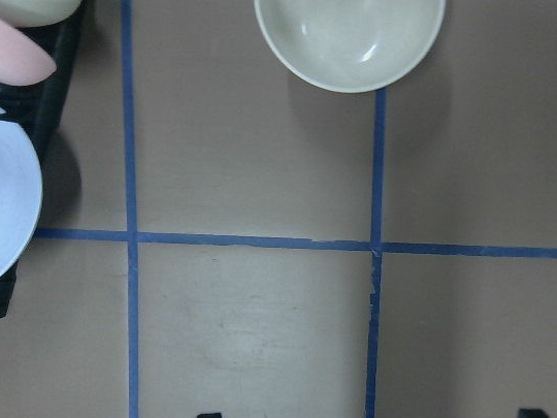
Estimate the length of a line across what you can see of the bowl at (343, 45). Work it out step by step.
Actual span ≈ 12.8 cm
Opposite edges: (269, 46), (431, 46)
Apparent span = 431 - 269 = 162 px
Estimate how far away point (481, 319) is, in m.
0.472
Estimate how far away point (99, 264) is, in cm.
46.8
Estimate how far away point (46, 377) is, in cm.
48.2
